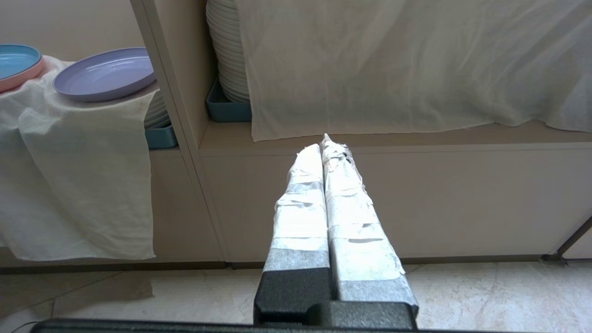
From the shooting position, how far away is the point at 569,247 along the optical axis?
70.3 cm

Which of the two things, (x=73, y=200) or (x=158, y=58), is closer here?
(x=158, y=58)

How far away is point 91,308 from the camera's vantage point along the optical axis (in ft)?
2.338

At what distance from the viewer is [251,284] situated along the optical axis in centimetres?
74.0

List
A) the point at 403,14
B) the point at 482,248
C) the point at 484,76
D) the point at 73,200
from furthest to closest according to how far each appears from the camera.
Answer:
the point at 482,248 > the point at 73,200 > the point at 484,76 > the point at 403,14

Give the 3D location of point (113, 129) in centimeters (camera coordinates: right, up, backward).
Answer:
(-29.9, 6.5, -48.2)

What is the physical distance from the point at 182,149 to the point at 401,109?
0.389 m

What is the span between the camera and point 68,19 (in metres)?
0.697

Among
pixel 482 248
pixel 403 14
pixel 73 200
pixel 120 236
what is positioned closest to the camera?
pixel 403 14

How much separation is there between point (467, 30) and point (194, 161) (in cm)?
50.1

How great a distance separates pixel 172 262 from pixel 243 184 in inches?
13.66

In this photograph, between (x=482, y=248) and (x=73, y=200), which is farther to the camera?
(x=482, y=248)

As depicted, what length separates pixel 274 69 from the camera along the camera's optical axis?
49.8 cm

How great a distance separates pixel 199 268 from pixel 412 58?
2.228ft

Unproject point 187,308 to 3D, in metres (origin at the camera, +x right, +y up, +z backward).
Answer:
(-0.261, -0.334, -0.706)

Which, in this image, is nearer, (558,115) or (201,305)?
(558,115)

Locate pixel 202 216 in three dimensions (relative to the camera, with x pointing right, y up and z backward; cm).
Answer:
(-19.6, -9.9, -61.8)

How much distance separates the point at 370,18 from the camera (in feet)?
1.494

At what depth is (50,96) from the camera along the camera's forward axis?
508 millimetres

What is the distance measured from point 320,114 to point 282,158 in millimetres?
108

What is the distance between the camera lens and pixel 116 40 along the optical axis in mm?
725

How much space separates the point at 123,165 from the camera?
0.512 m

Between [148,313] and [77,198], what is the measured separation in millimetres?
339
